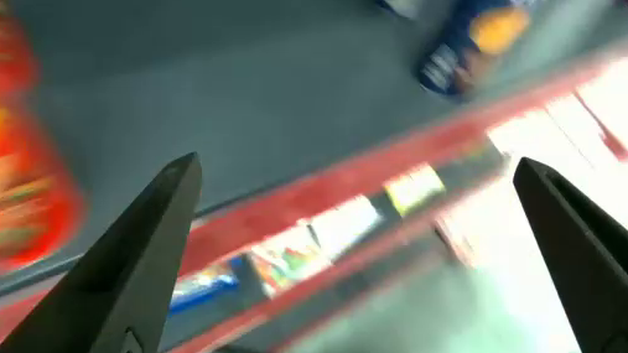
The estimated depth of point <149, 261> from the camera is 0.086m.
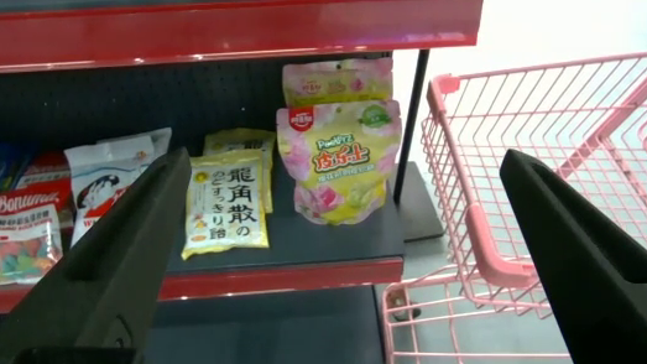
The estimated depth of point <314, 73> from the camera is 0.592m.
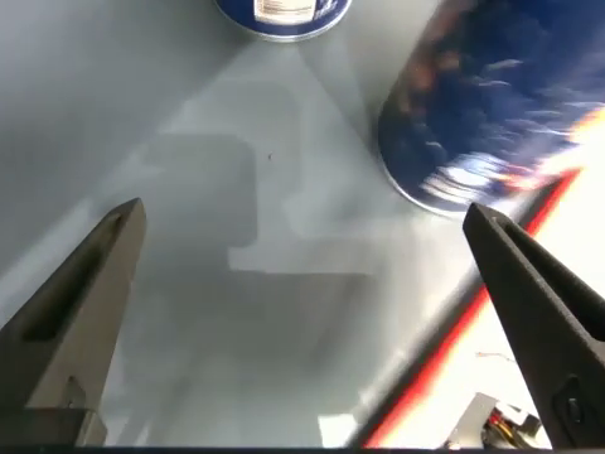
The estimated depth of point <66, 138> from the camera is 0.180m.
